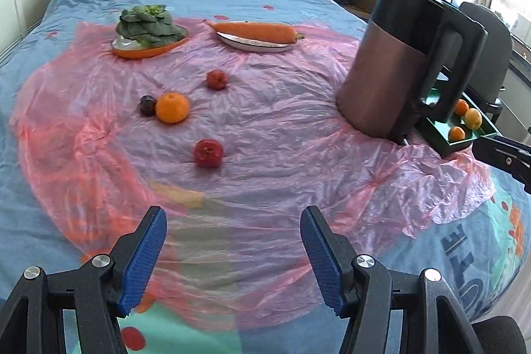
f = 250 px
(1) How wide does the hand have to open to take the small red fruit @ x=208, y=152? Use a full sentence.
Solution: To grasp the small red fruit @ x=208, y=152, the gripper must open about 1.3 inches.
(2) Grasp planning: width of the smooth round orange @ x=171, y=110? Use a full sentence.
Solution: From the image, the width of the smooth round orange @ x=171, y=110 is estimated at 1.8 inches.
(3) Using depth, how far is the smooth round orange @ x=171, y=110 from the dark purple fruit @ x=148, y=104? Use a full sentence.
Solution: The distance from the smooth round orange @ x=171, y=110 to the dark purple fruit @ x=148, y=104 is 1.5 inches.
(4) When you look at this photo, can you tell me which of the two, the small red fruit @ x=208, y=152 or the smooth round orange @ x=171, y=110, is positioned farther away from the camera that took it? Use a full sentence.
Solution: When the small red fruit @ x=208, y=152 and the smooth round orange @ x=171, y=110 are compared by camera distance, the farther is the smooth round orange.
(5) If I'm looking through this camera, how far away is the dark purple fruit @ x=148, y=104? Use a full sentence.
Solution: From the lens, the dark purple fruit @ x=148, y=104 is about 13.1 inches away.
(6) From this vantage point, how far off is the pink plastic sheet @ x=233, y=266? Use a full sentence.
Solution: From the viewpoint of this photo, the pink plastic sheet @ x=233, y=266 is 7.9 inches away.
